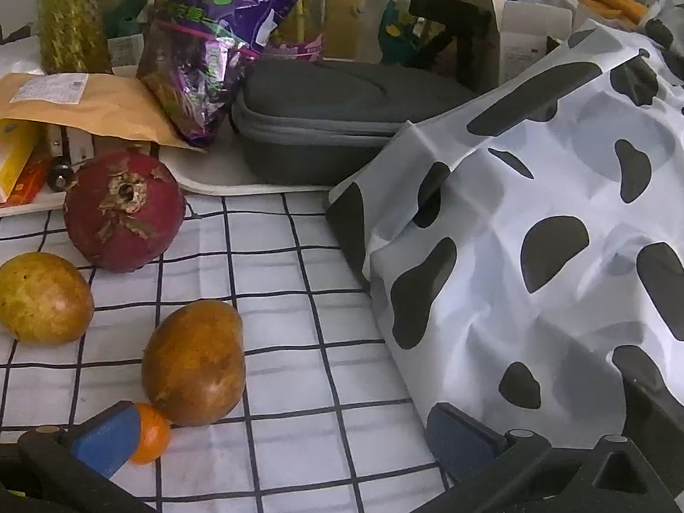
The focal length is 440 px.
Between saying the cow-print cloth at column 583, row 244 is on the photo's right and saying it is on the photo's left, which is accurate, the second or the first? the first
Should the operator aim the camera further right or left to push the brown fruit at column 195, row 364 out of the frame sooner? right
